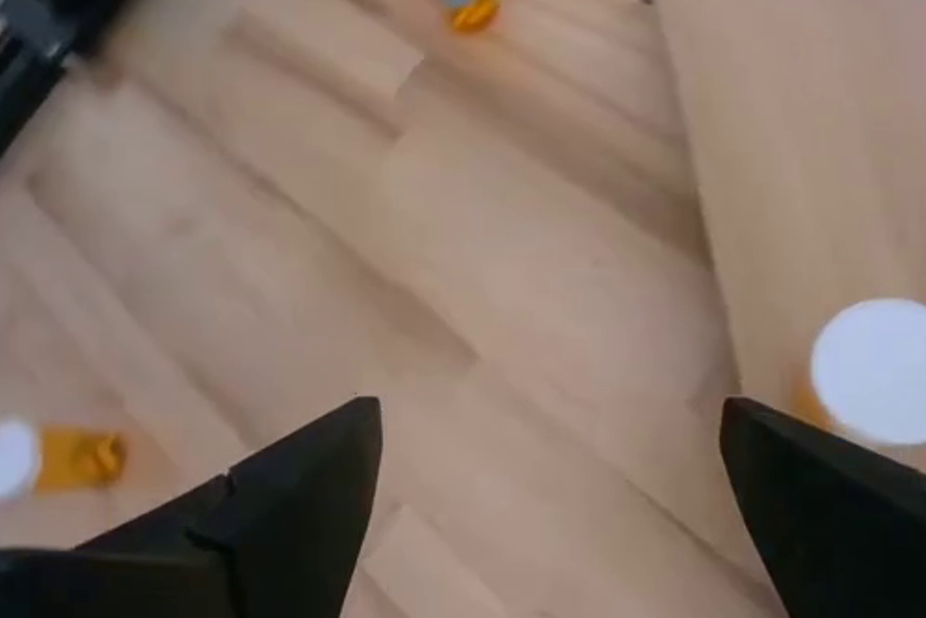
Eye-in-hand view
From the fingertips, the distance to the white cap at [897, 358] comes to 0.132 meters.
